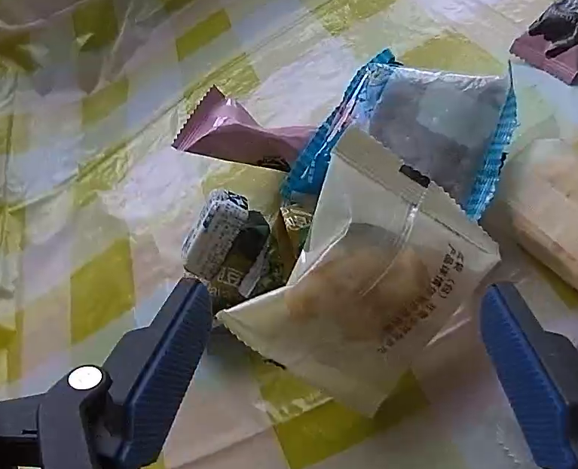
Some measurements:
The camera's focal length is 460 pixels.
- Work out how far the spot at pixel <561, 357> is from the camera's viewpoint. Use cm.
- 7.6 cm.
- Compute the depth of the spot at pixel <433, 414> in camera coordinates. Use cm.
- 14.1 cm.
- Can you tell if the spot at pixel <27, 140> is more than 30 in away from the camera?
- No.
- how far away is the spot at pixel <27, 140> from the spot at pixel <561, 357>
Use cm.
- 44.9 cm.
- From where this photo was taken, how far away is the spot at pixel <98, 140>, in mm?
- 364 mm.
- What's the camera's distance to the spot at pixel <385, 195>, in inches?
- 5.0 in.
